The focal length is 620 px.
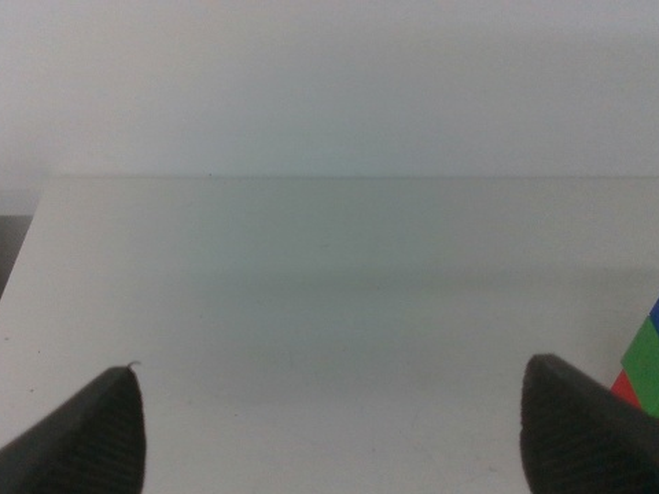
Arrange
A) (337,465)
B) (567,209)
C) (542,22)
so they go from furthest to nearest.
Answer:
1. (567,209)
2. (542,22)
3. (337,465)

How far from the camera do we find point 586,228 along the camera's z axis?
651mm

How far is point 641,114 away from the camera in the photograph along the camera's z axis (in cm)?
66.3

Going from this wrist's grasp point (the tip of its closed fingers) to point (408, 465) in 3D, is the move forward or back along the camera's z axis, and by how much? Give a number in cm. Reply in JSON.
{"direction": "forward", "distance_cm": 32.7}

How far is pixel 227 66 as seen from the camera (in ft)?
1.974

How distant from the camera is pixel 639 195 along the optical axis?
0.697 metres

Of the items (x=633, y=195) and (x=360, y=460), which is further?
(x=633, y=195)

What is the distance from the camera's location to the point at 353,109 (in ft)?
2.101

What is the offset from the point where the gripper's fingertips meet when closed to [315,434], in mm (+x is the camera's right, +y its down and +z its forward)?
(-12, 110, 342)

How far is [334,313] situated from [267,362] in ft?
0.260

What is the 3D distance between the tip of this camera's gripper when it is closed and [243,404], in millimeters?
376

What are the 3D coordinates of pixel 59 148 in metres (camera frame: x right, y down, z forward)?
(-0.286, -0.104, 0.657)

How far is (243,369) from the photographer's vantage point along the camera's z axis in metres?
0.501

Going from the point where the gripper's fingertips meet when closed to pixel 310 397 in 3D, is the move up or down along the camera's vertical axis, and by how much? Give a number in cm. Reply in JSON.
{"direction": "down", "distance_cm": 8.8}

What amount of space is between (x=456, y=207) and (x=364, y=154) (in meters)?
0.115

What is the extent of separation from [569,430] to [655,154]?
2.274ft

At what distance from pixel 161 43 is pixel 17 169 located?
0.229m

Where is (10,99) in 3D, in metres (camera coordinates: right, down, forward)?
(-0.316, -0.146, 0.615)

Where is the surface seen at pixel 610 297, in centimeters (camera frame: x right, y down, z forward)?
(25.7, 4.6, 57.6)

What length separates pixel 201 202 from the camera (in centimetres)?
66.1

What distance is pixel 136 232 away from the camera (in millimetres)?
621

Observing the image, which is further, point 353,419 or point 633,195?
point 633,195

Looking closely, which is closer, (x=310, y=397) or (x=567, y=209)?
(x=310, y=397)

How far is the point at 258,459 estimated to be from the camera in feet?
1.457

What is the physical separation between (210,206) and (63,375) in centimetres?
23.6

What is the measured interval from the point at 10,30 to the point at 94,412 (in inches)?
22.95

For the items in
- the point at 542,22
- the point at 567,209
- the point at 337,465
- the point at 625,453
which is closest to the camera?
the point at 625,453
